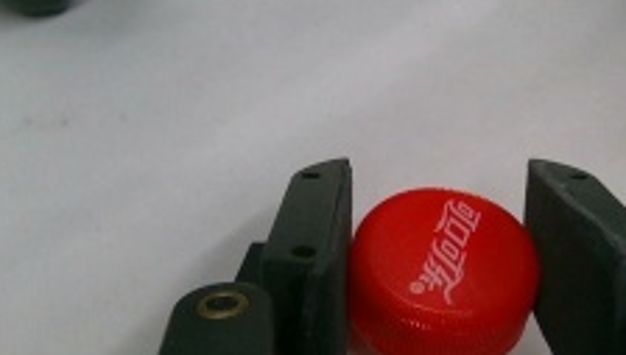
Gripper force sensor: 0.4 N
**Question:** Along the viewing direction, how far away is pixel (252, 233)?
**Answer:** Around 11.6 cm.

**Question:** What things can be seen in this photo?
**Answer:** A red bottle cap with white lettering, dark gripper fingers, a pale surface and part of a dark object in the top left corner.

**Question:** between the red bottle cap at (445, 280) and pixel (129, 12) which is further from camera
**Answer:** Pixel (129, 12).

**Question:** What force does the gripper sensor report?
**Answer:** The gripper force sensor reports 0.4 N.

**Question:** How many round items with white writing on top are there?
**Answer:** One

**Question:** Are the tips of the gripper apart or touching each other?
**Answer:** Apart

